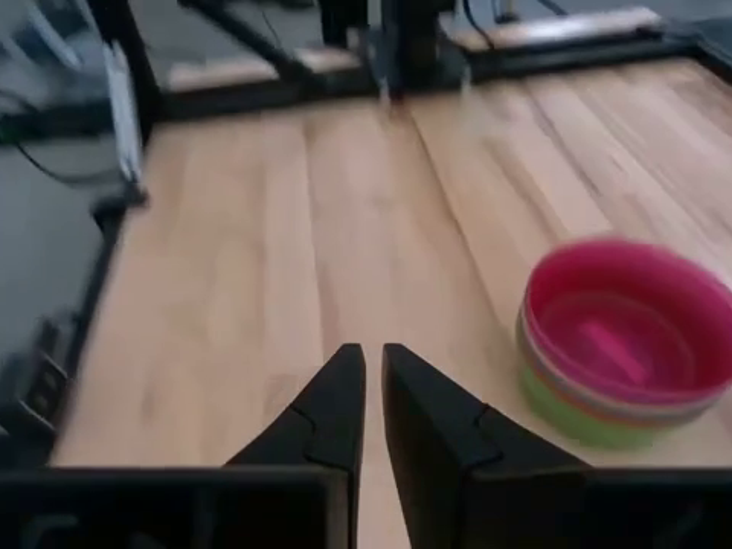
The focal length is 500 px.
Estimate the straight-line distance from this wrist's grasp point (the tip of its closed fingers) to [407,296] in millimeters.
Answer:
307

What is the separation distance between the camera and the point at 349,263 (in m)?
0.445

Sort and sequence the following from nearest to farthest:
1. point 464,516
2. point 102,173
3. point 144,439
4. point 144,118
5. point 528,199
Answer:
point 464,516 < point 144,439 < point 528,199 < point 102,173 < point 144,118

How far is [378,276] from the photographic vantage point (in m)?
0.431

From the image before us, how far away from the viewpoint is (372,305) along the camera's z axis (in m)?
0.409

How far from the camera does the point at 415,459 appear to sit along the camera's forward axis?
3.39 inches

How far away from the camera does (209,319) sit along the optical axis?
0.405 metres

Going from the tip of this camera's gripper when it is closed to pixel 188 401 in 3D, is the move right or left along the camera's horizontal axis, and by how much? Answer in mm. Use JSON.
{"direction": "left", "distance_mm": 133}

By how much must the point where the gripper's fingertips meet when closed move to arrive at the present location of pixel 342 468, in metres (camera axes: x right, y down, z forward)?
(-0.006, 0.003, -0.052)

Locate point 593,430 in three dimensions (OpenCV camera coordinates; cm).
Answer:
(13.5, 9.3, 30.0)

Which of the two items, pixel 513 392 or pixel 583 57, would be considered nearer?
pixel 513 392

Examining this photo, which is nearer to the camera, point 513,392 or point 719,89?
point 513,392

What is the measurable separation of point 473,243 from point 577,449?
0.199 metres

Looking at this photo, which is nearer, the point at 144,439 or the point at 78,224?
the point at 144,439

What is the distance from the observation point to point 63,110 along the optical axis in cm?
62.0

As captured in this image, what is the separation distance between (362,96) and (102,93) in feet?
1.120

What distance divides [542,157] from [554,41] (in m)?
0.272

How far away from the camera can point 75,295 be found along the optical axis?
43.0 cm

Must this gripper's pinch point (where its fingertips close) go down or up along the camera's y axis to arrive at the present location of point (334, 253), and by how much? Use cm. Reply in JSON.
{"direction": "up", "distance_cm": 3.8}

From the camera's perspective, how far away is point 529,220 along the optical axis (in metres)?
0.475

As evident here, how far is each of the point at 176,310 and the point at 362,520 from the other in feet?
0.762

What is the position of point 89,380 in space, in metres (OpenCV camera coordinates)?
(-0.214, 0.082, 0.366)

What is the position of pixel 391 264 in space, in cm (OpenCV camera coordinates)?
(2.1, -0.9, 44.1)

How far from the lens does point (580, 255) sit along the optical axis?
333 millimetres

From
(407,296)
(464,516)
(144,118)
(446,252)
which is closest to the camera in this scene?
(464,516)

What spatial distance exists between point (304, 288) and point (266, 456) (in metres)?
0.368

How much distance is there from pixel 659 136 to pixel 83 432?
632 millimetres
